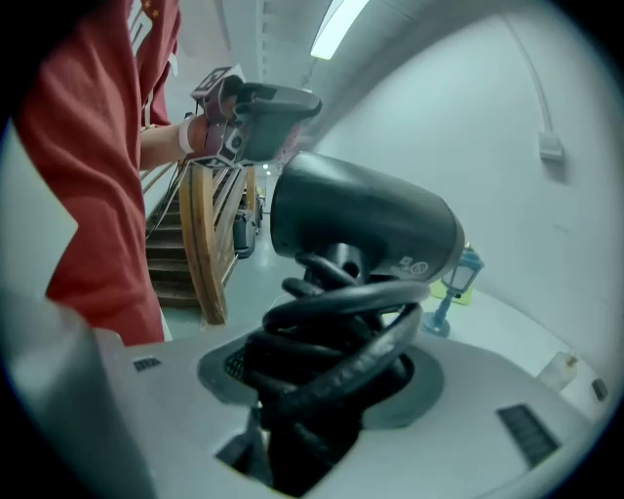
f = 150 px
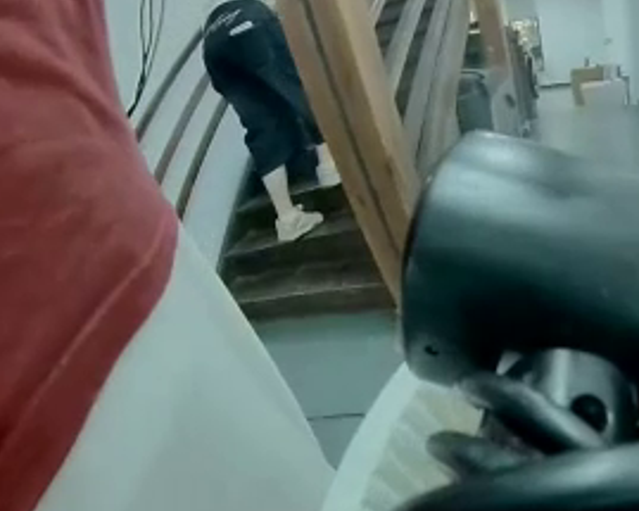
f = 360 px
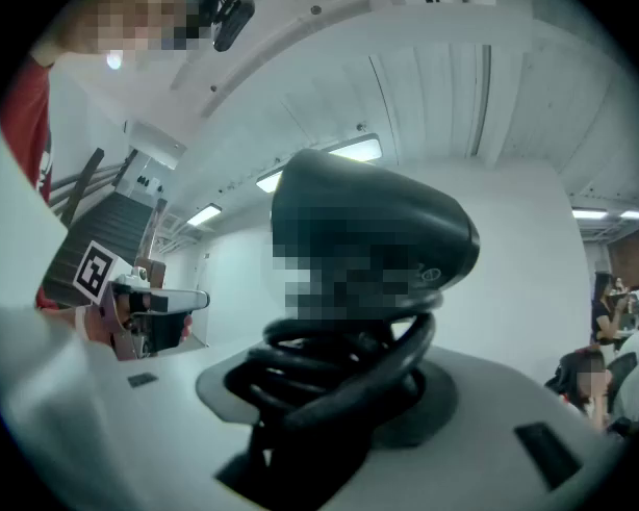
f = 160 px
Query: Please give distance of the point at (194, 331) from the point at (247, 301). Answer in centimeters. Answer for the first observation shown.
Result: 51.5 centimeters
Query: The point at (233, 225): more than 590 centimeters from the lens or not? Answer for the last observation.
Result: no
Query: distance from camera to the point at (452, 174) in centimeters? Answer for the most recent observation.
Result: 111.6 centimeters
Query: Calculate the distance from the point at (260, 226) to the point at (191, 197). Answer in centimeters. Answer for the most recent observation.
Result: 144.7 centimeters
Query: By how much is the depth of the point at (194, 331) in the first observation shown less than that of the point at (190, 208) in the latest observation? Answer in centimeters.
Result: 177.2 centimeters
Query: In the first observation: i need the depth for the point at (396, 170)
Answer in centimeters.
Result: 87.5 centimeters
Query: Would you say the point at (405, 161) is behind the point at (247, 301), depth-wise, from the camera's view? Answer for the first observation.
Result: no
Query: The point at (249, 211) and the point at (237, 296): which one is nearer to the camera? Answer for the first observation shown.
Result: the point at (237, 296)
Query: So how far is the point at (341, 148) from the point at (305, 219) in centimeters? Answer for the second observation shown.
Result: 87.6 centimeters
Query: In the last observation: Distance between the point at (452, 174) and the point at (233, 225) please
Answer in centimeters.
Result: 329.6 centimeters
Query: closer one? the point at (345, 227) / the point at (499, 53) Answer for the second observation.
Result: the point at (345, 227)
